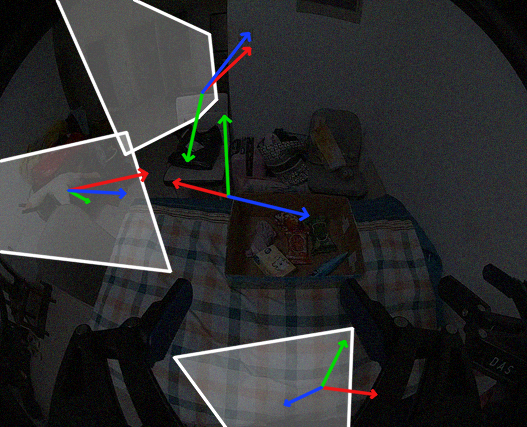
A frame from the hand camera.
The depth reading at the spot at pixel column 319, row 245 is 54.7 centimetres.
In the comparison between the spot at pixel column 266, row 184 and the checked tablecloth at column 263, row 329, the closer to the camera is the checked tablecloth at column 263, row 329.
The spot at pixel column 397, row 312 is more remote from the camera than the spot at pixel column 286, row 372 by 8.5 centimetres.
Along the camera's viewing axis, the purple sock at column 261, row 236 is 55.0 centimetres out.
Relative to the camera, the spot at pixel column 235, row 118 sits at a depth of 128.5 centimetres.
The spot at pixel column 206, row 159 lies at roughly 123.1 centimetres from the camera.
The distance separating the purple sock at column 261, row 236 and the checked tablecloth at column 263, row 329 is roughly 24.3 centimetres.
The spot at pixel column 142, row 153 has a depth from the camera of 211.8 centimetres.
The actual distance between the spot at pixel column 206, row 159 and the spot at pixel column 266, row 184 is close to 42.4 centimetres.
